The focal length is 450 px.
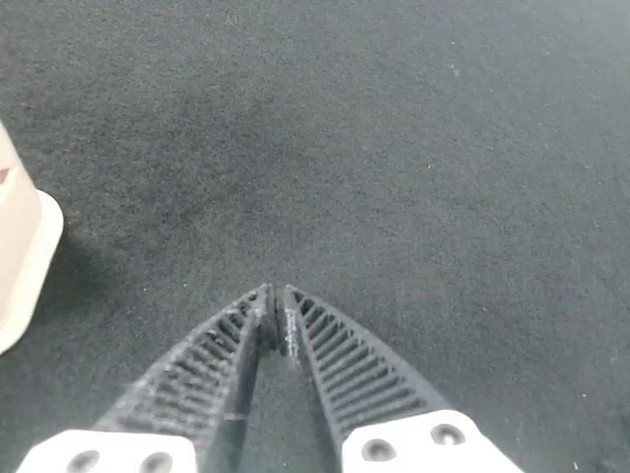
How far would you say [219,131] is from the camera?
20.5 centimetres

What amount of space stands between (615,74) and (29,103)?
0.343 metres

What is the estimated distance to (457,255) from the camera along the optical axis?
8.05 inches

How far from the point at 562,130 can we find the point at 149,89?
22.6 centimetres

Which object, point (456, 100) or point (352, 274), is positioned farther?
point (456, 100)

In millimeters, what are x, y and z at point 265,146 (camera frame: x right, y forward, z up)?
(-20, 208, 39)

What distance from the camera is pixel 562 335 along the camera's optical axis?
0.198 metres

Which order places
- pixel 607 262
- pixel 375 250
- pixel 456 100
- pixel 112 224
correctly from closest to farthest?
pixel 112 224 → pixel 375 250 → pixel 607 262 → pixel 456 100

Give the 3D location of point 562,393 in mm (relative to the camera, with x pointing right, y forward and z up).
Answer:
(105, 186, -68)

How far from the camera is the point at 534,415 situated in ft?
0.588

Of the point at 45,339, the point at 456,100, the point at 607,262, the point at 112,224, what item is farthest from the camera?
the point at 456,100

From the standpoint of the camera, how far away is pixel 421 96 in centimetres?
24.6

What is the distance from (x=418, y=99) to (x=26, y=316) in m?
0.207

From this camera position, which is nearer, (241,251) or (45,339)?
(45,339)

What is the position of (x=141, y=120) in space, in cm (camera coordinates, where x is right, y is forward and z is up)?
(-7.4, 19.9, 4.8)

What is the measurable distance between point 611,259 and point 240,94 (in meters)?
0.202

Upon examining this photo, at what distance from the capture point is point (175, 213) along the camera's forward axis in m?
0.183

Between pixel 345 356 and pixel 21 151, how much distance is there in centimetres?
15.7

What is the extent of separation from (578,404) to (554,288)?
51mm

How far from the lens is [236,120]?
21.0 centimetres

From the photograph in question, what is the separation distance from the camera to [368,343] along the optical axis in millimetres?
106

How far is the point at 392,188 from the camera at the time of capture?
213 millimetres

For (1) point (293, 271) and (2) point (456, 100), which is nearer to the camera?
(1) point (293, 271)
